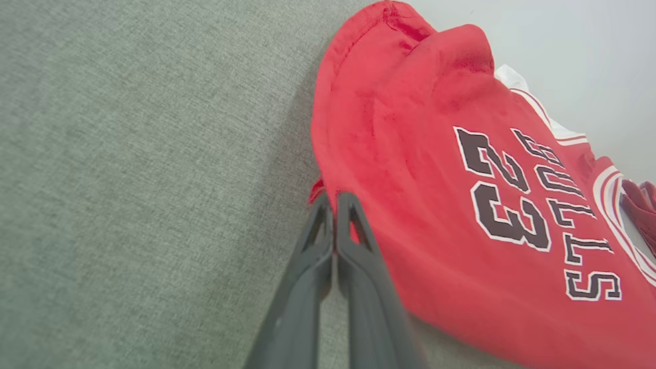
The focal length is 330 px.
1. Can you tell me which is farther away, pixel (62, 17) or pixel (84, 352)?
pixel (62, 17)
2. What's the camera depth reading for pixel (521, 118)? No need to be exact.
13 inches
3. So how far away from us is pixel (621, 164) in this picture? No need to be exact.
28 inches
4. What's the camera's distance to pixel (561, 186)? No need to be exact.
12 inches
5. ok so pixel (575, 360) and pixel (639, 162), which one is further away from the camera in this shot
pixel (639, 162)
